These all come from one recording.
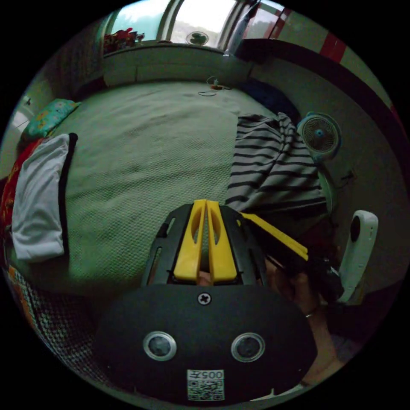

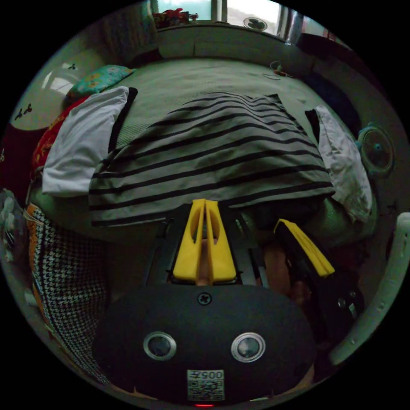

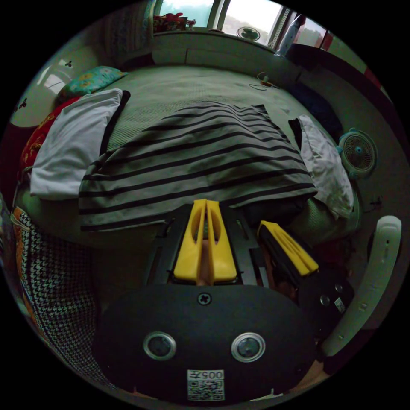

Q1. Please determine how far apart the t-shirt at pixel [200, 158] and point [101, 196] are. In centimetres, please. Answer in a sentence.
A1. I'd say 27.0 cm.

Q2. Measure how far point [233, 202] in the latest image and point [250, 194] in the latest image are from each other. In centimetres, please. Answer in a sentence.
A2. I get 3.9 cm.

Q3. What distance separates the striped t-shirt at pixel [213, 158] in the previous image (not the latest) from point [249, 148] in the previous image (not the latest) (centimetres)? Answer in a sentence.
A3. They're about 8.0 cm apart.

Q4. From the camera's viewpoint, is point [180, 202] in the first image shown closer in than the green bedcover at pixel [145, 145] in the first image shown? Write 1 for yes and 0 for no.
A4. 1

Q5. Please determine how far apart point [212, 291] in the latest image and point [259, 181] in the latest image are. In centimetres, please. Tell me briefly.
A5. 24.1 cm

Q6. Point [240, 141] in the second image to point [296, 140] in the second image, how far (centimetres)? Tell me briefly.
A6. Around 15.0 cm, point to point.

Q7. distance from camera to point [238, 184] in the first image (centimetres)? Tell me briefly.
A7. 27.6 cm.

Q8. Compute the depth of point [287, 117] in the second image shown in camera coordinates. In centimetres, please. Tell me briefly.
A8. 27.1 cm or so.

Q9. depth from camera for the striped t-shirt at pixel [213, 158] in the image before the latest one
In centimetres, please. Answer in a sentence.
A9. I'd estimate 25.3 cm.

